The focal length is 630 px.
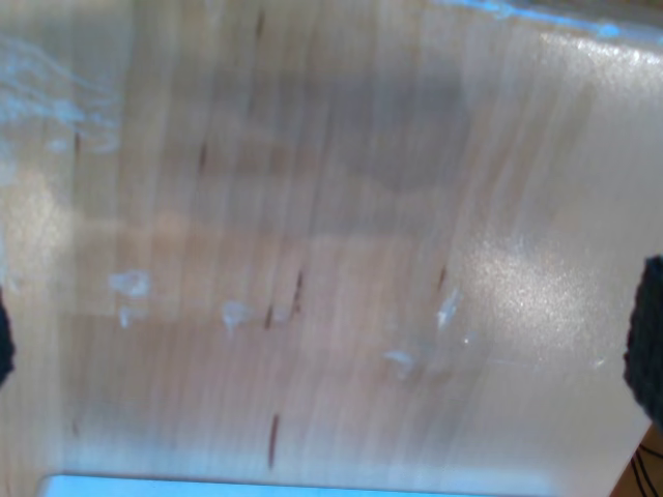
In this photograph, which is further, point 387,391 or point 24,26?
point 387,391

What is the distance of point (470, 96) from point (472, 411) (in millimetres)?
73

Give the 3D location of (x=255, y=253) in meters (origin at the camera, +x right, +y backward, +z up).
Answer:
(-0.016, -0.120, -0.001)

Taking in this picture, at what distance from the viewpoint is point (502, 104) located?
11.1cm

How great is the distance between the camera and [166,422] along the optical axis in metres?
0.138

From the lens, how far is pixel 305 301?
4.99 inches

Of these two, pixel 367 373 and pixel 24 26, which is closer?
pixel 24 26

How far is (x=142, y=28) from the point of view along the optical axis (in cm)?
9.9

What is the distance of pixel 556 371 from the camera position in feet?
0.465

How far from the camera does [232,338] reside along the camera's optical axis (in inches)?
5.09

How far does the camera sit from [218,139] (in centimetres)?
10.9

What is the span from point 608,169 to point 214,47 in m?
0.075

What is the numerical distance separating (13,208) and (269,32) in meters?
0.055

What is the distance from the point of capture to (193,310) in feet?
0.411

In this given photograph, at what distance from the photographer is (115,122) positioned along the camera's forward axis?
0.106 metres

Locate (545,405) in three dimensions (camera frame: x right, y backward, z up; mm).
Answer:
(48, -146, -37)

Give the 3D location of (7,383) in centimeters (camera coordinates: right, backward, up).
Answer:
(-6.7, -12.9, -2.8)

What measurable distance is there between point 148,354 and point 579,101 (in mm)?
96

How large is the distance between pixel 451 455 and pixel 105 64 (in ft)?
0.371

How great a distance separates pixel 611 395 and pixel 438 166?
0.073m
